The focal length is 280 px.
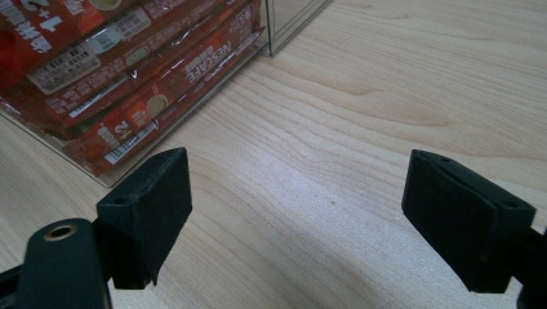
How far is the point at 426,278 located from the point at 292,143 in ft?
0.312

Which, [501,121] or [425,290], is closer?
[425,290]

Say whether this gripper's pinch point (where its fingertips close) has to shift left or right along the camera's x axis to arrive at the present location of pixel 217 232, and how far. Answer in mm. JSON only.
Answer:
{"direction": "left", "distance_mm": 37}

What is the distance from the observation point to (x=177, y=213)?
82mm

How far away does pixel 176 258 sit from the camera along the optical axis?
5.29 inches

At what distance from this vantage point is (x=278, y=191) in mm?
151

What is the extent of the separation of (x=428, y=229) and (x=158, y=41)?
14.0 cm

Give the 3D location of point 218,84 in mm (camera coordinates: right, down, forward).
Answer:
(-37, -48, 191)

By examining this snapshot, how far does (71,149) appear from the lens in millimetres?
133

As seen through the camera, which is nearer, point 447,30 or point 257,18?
point 257,18

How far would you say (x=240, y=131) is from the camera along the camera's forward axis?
0.577 ft

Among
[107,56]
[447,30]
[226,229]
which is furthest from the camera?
[447,30]

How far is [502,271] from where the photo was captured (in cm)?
6.3

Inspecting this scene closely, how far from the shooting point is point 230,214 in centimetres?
14.5

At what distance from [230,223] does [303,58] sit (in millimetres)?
136

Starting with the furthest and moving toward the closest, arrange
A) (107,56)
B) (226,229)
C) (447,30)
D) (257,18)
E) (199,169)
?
(447,30) > (257,18) > (199,169) > (226,229) > (107,56)

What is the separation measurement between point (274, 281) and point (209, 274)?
3.0 cm

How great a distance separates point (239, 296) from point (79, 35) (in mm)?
126

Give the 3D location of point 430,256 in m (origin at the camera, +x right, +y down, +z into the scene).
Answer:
(0.072, 0.047, 0.128)

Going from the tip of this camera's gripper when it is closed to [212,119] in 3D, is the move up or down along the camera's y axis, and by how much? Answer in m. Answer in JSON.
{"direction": "up", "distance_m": 0.030}

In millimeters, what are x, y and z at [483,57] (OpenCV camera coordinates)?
(153, -71, 202)

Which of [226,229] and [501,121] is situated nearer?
[226,229]

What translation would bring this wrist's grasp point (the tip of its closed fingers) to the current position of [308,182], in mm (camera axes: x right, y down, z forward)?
(11, 9, 41)

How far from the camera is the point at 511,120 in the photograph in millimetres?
169

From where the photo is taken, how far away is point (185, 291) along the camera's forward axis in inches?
4.95

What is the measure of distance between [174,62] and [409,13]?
0.669 ft

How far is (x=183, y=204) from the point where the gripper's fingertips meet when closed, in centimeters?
4.5
